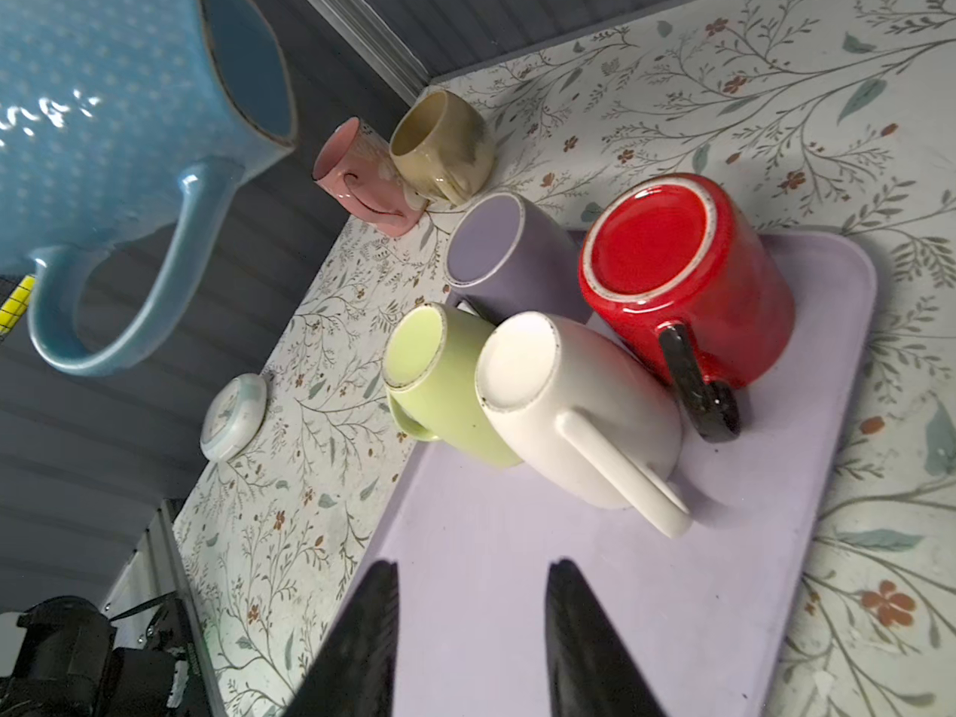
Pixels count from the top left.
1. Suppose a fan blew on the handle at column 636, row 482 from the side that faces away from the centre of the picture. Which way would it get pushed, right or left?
Left.
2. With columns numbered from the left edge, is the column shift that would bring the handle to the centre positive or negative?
Negative.
